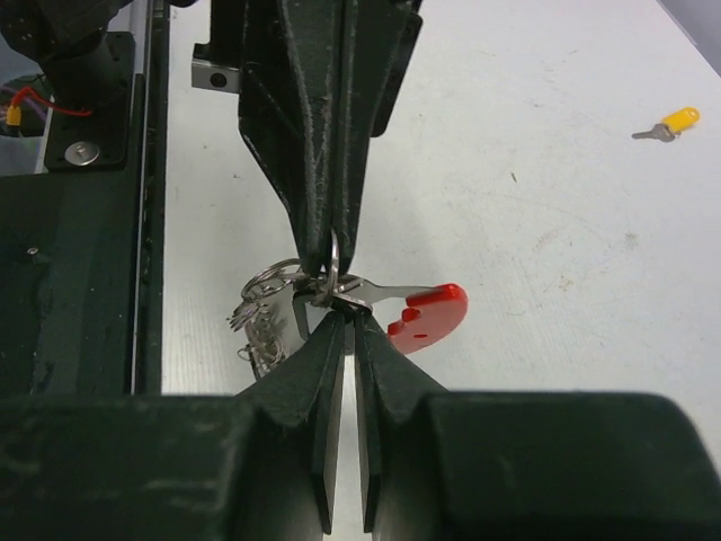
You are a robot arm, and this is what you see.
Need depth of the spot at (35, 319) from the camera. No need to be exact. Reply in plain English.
The range from the camera to the spot at (35, 319) is 34 cm.
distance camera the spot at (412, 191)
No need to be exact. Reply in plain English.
The camera sees the spot at (412, 191) at a depth of 44 cm.
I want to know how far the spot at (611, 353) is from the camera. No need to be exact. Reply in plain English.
The camera sees the spot at (611, 353) at a depth of 37 cm.
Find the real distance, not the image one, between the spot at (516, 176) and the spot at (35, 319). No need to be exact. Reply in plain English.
Straight-line distance, the spot at (516, 176) to the spot at (35, 319): 45 cm.
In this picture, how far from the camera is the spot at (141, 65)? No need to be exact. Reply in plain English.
The spot at (141, 65) lies at roughly 49 cm from the camera.
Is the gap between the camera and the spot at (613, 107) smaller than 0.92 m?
Yes
